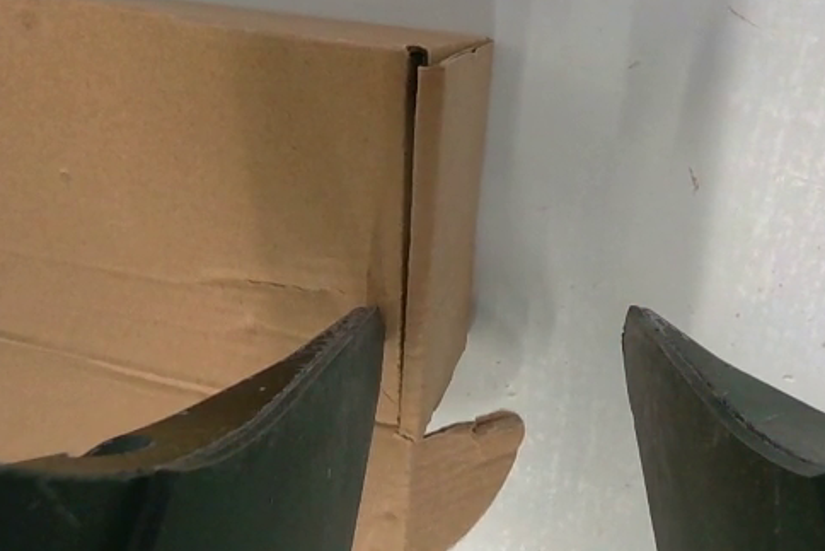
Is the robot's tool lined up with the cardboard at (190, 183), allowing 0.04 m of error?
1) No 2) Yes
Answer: 1
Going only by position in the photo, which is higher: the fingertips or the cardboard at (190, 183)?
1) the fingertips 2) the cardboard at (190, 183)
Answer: 2
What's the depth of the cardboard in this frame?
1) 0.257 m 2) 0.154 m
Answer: 2
